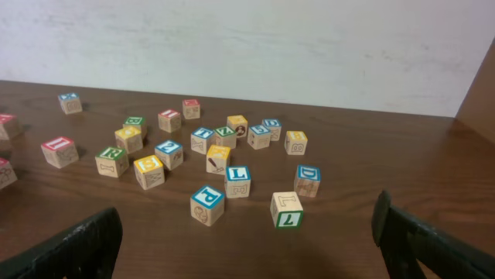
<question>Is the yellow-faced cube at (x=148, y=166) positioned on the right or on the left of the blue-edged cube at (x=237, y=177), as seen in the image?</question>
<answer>Left</answer>
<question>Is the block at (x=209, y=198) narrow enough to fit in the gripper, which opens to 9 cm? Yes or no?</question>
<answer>Yes</answer>
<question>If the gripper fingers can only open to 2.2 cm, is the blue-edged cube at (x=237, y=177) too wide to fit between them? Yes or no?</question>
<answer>Yes</answer>
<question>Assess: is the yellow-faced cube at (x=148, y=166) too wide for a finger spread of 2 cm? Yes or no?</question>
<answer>Yes</answer>
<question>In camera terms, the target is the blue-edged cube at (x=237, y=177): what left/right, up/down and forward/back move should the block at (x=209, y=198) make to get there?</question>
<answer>Right 3.2 cm; up 1.8 cm; forward 3.5 cm</answer>
